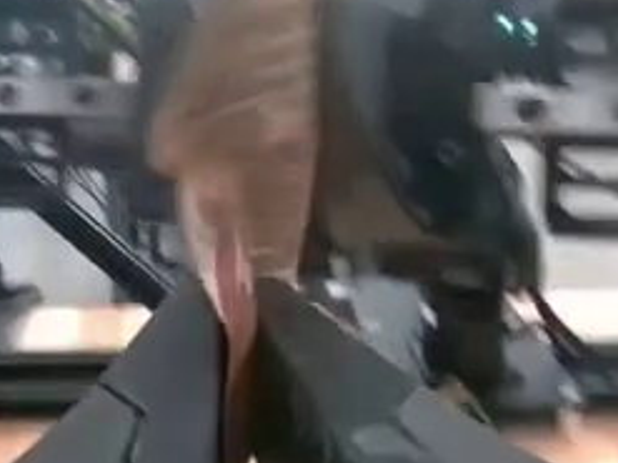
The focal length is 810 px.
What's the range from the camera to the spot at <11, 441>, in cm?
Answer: 55 centimeters.
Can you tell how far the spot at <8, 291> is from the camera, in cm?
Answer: 59 centimeters.
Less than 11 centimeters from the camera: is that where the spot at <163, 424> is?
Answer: Yes.
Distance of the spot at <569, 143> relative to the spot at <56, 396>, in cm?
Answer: 46 centimeters.
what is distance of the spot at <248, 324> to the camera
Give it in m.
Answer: 0.09 meters.
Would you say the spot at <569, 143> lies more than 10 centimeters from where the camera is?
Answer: Yes.
